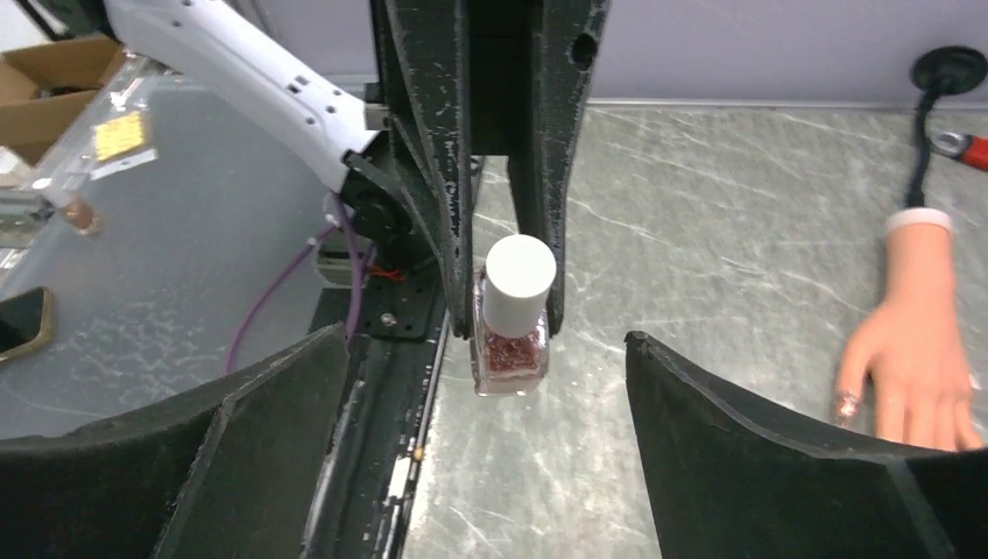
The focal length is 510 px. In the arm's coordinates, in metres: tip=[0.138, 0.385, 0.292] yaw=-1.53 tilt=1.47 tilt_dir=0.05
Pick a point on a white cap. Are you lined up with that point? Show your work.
White cap: pixel (520, 278)
Going straight down, the gripper lands at: (483, 340)
Gap right in the image ≈ 0.014 m
Gap up in the image ≈ -0.006 m (measured in the arm's xy plane; from this camera angle, the point appears above the landing spot)
Image right, in the arm's axes = (cos(yaw), sin(yaw)) = (cos(-1.53), sin(-1.53)) = (0.041, -0.999)
Image up, in the arm's axes = (-sin(yaw), cos(yaw)) = (0.999, 0.041)
Move = gap right · image right + gap up · image up = 0.014 · (0.041, -0.999) + (-0.006) · (0.999, 0.041) = (-0.005, -0.014) m
Goal = tip + move = (0.138, 0.385) + (-0.005, -0.014) = (0.133, 0.371) m
Length of the move = √((-0.005)² + (-0.014)²) = 0.015 m
Lined up (within 0.02 m)? 0.015 < 0.02, so yes
